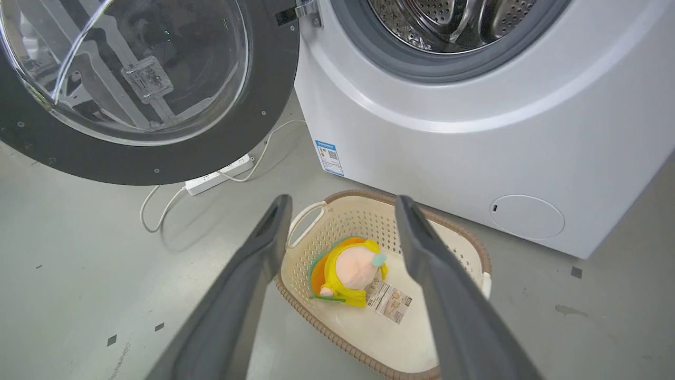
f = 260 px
Ranking the door at (157, 163) and pixel (542, 58) by distance from the camera, which comes out farther?

door at (157, 163)

Does pixel (416, 339) sit beyond the 59 cm mark from the camera? Reply YES or NO.

NO

I want to know how far the door at (157, 163) is from pixel (588, 163). Answer in cm. Leave out the unit.

65.6

Work out how far pixel (416, 339) is from pixel (512, 309). Answer in cm. Leave out the unit.

17.6

What is the true 3D distance from pixel (542, 58) to pixel (473, 32) in cm? Leave out the unit.

43.1

